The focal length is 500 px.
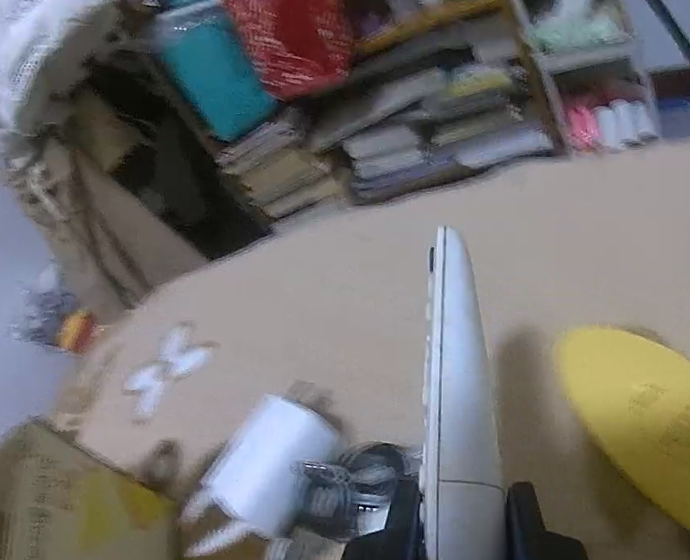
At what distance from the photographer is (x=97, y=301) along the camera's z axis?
1113 mm

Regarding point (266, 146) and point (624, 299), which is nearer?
point (624, 299)

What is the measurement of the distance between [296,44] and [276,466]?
30.35 inches

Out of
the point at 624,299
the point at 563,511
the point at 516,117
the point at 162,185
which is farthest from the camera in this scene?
the point at 162,185

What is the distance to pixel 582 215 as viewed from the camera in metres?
0.268

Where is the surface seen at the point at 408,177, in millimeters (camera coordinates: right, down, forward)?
(127, -220, 1048)

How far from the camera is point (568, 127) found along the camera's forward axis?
88.9cm

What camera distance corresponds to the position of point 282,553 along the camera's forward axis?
8.51 inches

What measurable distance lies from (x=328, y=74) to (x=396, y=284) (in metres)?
0.655

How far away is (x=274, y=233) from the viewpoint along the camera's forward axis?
1.201 m

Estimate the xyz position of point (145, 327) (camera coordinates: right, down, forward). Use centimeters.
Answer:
(-20.9, 4.1, 49.0)

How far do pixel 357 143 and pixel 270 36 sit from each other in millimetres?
314

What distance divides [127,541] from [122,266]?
3.316 ft

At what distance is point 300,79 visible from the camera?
850 mm

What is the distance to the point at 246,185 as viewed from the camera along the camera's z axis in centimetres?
110.5

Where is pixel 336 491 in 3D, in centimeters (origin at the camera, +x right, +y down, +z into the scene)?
(-0.6, 9.0, 20.2)

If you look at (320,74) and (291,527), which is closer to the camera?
(291,527)

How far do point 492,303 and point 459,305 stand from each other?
0.439ft

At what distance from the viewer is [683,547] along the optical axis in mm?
126

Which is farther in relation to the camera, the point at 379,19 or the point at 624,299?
the point at 379,19

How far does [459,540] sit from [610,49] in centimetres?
86.8

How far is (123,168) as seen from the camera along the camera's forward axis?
108.1 cm

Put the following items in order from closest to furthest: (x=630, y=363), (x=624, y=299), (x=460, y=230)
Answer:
(x=630, y=363), (x=624, y=299), (x=460, y=230)
